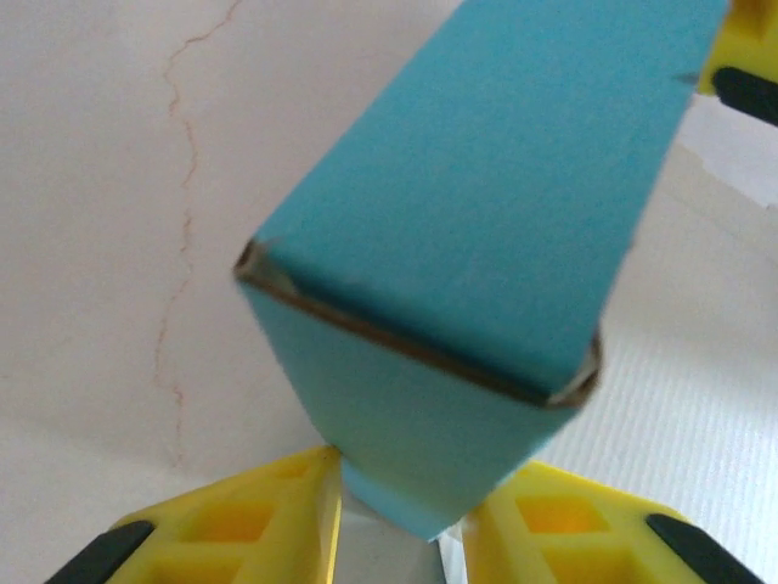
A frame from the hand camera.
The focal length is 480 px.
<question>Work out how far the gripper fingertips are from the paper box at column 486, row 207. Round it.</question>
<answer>The fingertips are 7 centimetres from the paper box at column 486, row 207.</answer>
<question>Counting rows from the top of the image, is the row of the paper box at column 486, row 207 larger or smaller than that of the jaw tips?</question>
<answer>The row number is smaller for the paper box at column 486, row 207.</answer>
